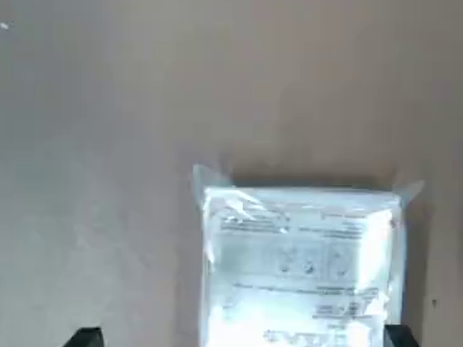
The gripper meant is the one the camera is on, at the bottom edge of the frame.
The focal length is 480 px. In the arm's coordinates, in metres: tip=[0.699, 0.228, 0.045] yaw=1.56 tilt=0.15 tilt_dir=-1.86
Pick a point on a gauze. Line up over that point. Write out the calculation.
Gauze: at (298, 286)
Spot straight below the gripper: (261, 303)
Error right in the picture ≈ 0.014 m
Error up in the picture ≈ 0.007 m
Picture right, in the arm's axes = (cos(yaw), sin(yaw)) = (cos(1.56), sin(1.56)) = (0.011, 1.000)
Picture up, in the arm's axes = (-sin(yaw), cos(yaw)) = (-1.000, 0.011)
Move = error right * picture right + error up * picture up = 0.014 * (0.011, 1.000) + 0.007 * (-1.000, 0.011) = (-0.007, 0.014) m
Target = tip + move = (0.699, 0.228) + (-0.007, 0.014) = (0.692, 0.242) m
Length of the move = sqrt((-0.007)^2 + 0.014^2) = 0.016 m
Lined up to begin with (within 0.02 m)? 0.016 < 0.02, so yes
